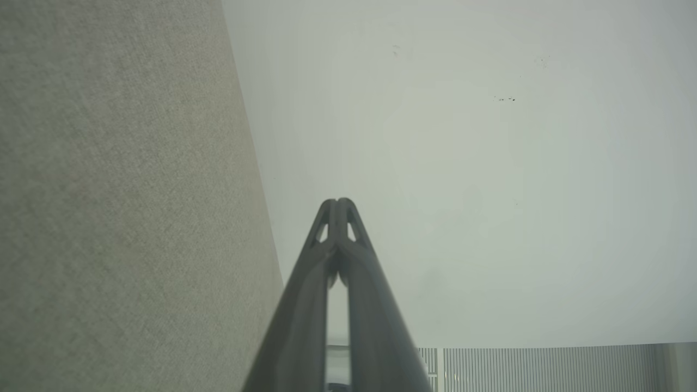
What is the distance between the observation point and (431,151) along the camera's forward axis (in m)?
0.622

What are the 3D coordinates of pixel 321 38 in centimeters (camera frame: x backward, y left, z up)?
(-51.1, 4.9, 28.7)

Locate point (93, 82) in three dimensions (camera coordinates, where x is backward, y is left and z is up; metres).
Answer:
(-0.138, 0.137, 0.057)

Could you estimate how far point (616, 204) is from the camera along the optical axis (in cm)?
65.5

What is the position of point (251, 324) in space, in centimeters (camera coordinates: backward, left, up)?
(-36.1, 13.0, -18.7)

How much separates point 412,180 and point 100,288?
607 mm

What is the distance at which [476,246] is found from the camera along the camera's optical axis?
29.25 inches

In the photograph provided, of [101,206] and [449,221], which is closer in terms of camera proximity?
[101,206]

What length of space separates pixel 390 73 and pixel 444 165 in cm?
24.9

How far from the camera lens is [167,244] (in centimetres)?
19.8

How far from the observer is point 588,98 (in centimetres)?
53.3

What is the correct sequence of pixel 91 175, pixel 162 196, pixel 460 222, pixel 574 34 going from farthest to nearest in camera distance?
pixel 460 222 → pixel 574 34 → pixel 162 196 → pixel 91 175

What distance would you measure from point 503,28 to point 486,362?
1113mm

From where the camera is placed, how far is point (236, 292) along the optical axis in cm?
31.2

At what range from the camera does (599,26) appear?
0.464 m

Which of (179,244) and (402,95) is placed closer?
(179,244)

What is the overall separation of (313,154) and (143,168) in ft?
1.604

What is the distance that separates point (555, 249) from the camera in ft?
2.422

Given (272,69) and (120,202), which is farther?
(272,69)

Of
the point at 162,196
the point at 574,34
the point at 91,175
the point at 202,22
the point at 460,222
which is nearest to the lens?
the point at 91,175

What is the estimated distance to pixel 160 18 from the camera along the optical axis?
187 millimetres

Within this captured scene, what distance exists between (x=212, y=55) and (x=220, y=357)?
1.023 feet

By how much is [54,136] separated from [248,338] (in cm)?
32.0
